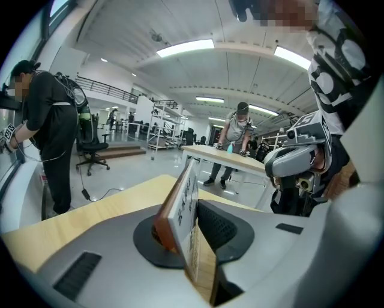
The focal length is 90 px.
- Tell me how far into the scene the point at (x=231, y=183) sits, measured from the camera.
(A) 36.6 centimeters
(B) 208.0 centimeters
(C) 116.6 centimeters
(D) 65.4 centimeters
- (B)
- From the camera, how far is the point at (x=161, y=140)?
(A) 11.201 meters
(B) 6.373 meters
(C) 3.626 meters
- (C)
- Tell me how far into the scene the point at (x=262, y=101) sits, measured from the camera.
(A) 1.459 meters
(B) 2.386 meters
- (B)
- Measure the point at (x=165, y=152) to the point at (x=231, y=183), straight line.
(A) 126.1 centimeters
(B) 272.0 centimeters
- (B)
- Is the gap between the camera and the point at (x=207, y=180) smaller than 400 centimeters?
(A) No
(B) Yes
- (B)
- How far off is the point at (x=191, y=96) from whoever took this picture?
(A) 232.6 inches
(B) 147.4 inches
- (B)
